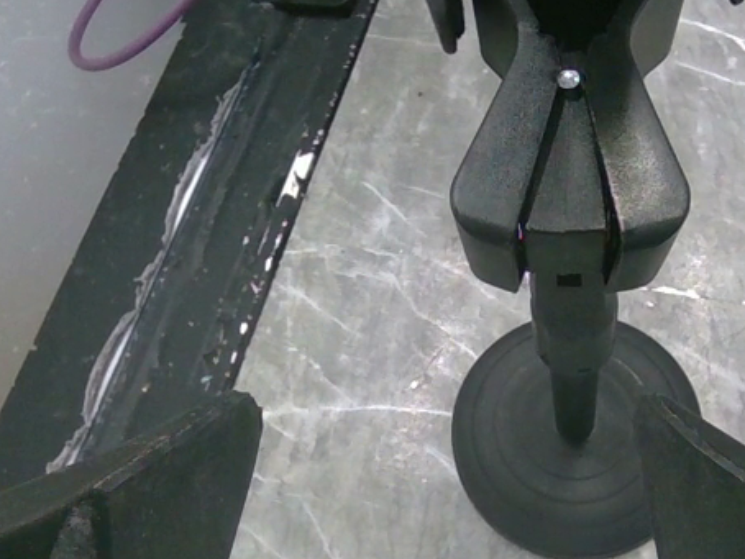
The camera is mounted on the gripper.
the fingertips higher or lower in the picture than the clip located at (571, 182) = lower
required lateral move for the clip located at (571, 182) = right
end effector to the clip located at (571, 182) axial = 11 mm
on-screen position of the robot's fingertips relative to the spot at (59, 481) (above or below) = above
